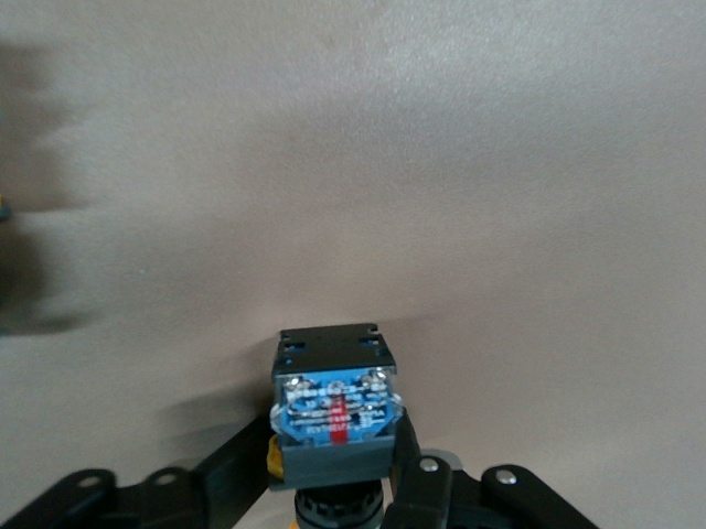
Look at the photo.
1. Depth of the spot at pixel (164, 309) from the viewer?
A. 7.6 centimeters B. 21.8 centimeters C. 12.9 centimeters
C
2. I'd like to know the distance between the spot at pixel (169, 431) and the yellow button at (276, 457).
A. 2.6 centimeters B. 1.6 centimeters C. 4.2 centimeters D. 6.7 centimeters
C
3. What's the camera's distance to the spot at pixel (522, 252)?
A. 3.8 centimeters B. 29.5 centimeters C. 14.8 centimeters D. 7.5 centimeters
C
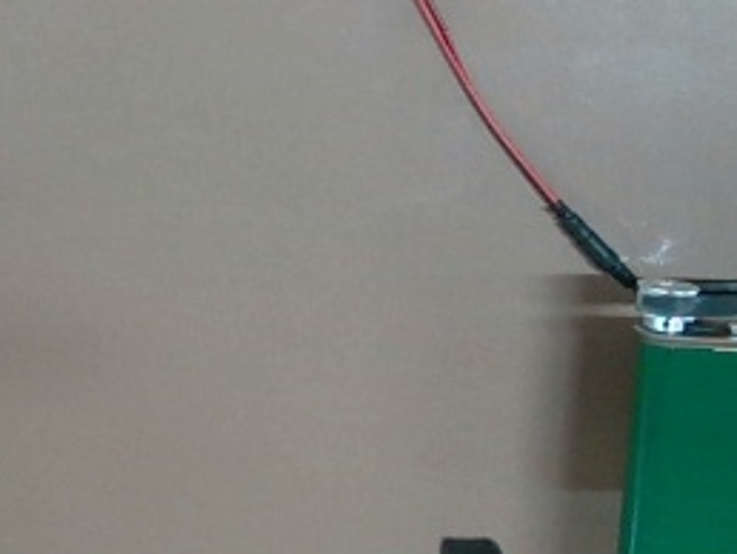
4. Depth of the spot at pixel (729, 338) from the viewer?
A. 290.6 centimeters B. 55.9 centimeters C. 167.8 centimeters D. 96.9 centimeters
B
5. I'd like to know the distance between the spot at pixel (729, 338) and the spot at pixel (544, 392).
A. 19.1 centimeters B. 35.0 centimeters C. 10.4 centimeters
C
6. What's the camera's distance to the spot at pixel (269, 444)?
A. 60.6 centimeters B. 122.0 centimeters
A
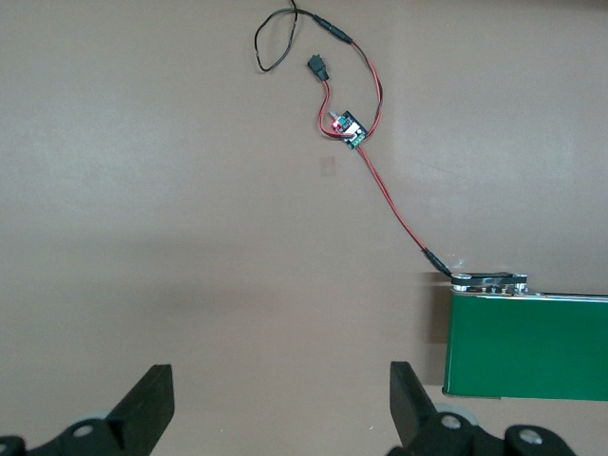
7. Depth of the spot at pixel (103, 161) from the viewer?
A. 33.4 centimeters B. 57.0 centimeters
B
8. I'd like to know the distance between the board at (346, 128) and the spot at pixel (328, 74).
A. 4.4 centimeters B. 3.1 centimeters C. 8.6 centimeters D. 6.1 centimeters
C
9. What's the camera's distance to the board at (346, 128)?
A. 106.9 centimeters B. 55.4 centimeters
B
